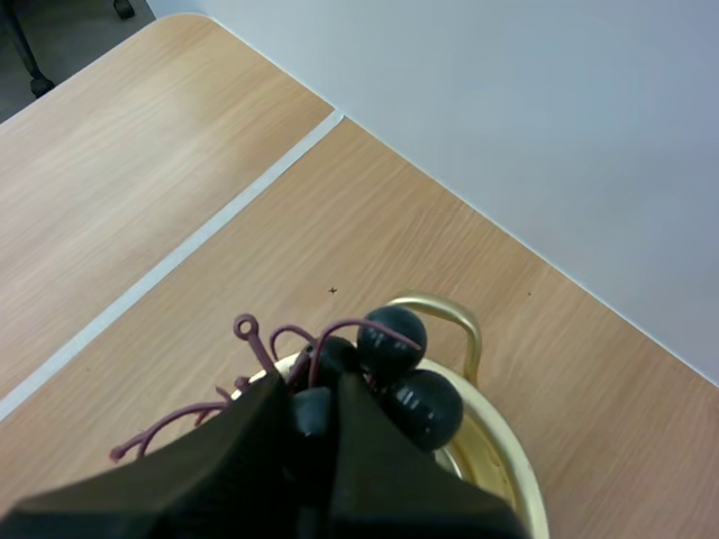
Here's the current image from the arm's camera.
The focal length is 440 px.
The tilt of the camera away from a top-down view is 23 deg.
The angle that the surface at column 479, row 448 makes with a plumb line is 20 deg.
